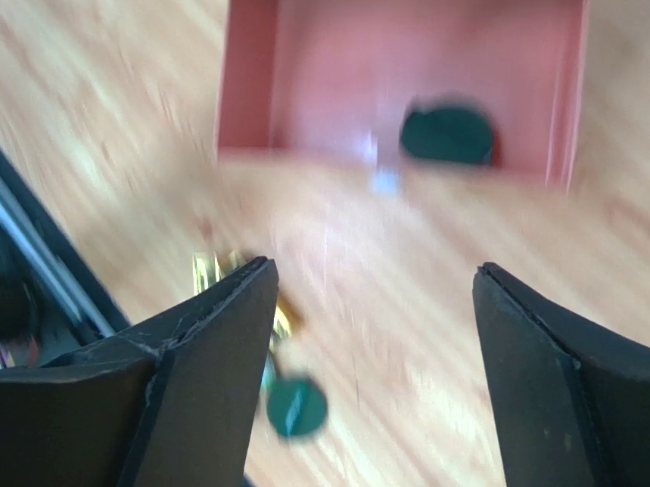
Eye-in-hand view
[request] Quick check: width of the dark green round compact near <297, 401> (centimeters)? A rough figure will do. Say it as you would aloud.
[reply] five centimetres
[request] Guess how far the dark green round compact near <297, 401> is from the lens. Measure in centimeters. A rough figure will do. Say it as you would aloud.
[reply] thirty-nine centimetres
